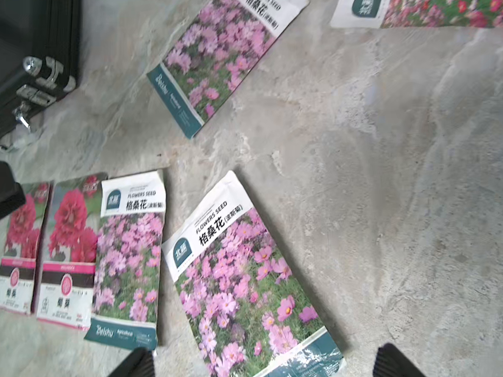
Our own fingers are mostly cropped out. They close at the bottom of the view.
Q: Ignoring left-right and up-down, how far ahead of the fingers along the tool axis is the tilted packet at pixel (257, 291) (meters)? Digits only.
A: 0.119
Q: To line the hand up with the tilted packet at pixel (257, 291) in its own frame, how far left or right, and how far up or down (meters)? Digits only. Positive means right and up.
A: [-0.001, -0.084]
